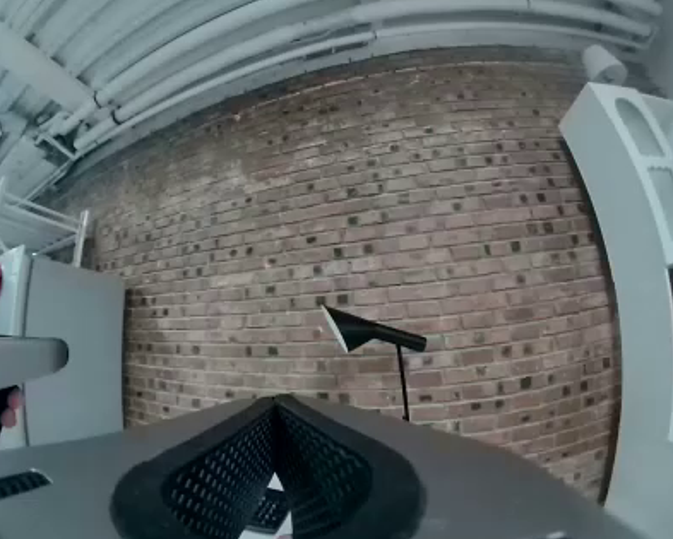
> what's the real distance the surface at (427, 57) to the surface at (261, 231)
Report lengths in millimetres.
1255 mm.
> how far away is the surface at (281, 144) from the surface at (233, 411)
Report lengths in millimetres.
1214 mm.
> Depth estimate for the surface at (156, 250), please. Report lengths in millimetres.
1081 mm.
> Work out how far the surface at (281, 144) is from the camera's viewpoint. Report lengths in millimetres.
1105 mm.
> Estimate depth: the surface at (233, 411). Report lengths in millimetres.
94 mm.
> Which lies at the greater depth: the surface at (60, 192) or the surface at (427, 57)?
The surface at (60, 192).
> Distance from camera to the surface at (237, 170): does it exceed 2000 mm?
No.
